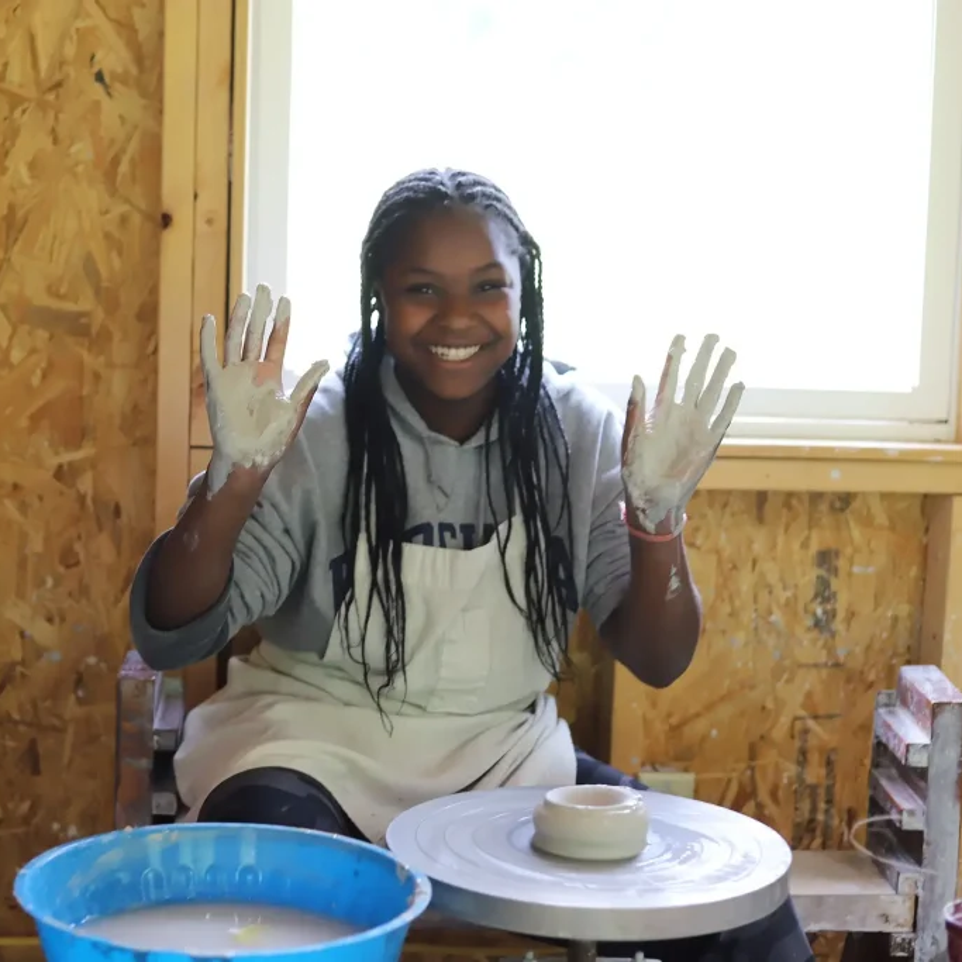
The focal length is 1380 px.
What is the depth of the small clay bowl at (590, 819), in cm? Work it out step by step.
Edges: (533, 823), (649, 823)
Actual size ~ 11.9 cm
Size in pixels = 649 - 533 = 116 px
Distance = focal length * actual size / size in pixels = 1380 * 11.9 / 116 = 141.6 cm
